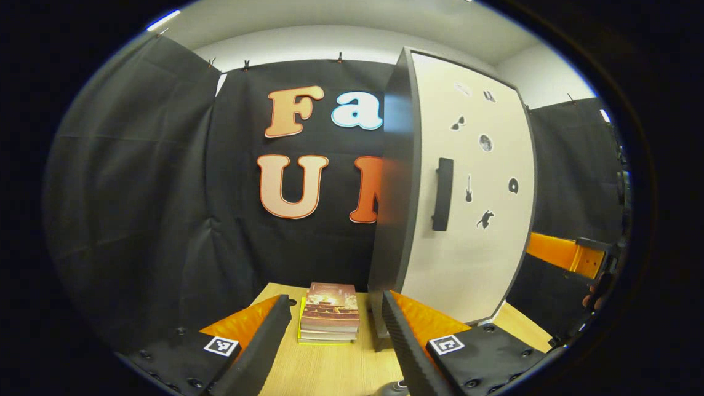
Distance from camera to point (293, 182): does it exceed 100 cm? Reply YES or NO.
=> NO
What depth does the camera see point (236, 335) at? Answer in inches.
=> Estimated at 2.6 in.
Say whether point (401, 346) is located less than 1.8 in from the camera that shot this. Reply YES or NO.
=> NO
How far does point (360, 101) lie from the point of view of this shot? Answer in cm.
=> The camera is 86.8 cm from point (360, 101).
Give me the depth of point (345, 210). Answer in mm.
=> I'd estimate 845 mm.
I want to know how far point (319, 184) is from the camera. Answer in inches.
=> Roughly 33.2 in from the viewpoint.
